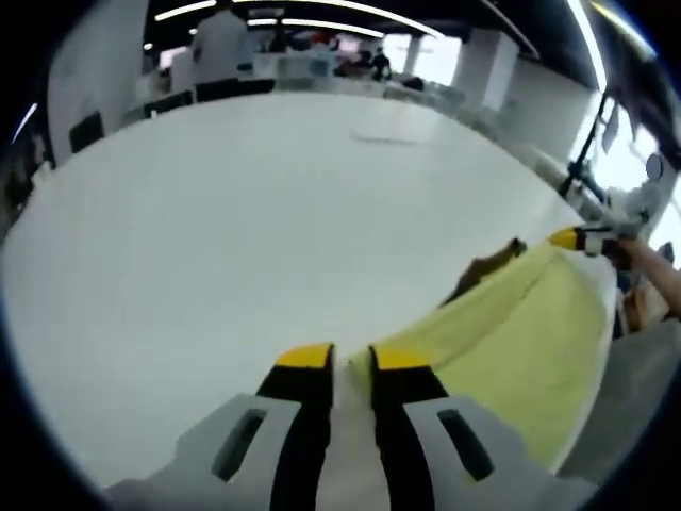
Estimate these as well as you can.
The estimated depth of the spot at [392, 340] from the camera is 0.133 m.
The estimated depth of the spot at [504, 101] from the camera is 2.904 m.
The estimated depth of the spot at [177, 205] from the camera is 0.204 m.
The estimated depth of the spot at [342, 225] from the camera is 0.222 m.
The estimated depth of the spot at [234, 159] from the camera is 0.290 m.
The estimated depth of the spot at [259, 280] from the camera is 0.164 m.
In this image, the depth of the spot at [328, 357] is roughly 0.100 m.
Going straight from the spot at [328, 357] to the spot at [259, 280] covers 0.092 m.
